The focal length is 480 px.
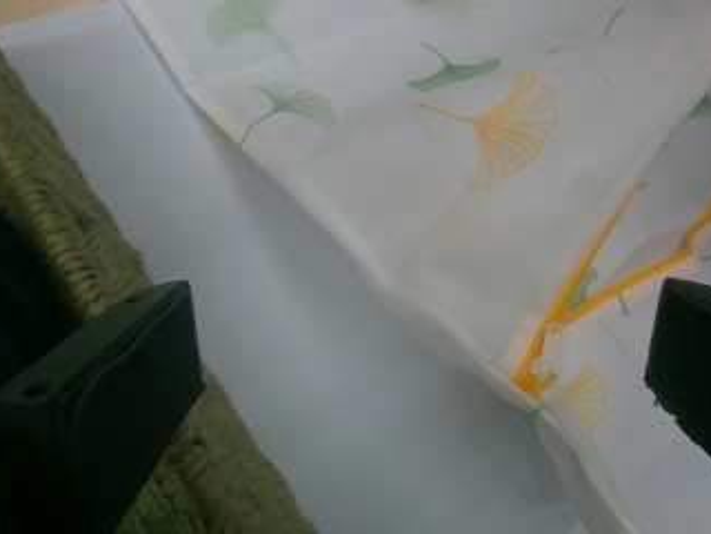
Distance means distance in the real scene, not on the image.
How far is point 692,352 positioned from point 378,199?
210 mm

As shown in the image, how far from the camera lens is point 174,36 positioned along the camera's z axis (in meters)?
0.281

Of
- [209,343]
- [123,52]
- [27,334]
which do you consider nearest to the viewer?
[27,334]

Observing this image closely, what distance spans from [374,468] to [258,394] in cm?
6.7

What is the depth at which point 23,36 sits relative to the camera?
262 millimetres

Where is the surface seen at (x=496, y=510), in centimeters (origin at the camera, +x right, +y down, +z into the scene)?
(7.1, 12.3, 23.9)

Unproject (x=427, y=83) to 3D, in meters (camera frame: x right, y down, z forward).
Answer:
(0.047, -0.118, 0.309)

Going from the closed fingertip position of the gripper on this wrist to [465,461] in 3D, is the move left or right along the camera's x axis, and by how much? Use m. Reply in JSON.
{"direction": "right", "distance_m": 0.042}

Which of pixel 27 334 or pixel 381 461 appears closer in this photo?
pixel 27 334

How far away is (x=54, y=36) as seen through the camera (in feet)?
0.873

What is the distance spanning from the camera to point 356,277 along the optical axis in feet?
0.852

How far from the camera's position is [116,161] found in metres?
0.253

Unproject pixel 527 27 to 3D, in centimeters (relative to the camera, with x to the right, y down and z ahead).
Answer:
(12.5, -17.3, 34.3)

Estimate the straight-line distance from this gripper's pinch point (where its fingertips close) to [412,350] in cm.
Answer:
14.7

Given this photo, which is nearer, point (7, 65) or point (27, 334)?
point (27, 334)

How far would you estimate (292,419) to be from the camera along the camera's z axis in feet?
0.764

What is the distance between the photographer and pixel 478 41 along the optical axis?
0.329 metres

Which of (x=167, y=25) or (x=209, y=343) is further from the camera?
(x=167, y=25)

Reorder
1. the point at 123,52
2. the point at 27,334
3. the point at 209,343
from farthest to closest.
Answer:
the point at 123,52 → the point at 209,343 → the point at 27,334

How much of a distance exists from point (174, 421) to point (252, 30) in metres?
0.273

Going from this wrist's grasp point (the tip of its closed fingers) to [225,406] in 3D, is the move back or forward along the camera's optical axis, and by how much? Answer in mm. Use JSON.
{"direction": "forward", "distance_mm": 102}

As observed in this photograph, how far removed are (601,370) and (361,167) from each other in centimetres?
18.3

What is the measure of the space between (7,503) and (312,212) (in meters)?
0.217

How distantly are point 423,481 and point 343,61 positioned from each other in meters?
0.246

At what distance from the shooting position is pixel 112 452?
0.065 m

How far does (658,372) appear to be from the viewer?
86mm

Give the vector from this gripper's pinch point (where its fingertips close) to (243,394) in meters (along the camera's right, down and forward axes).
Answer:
(-0.068, 0.053, 0.119)
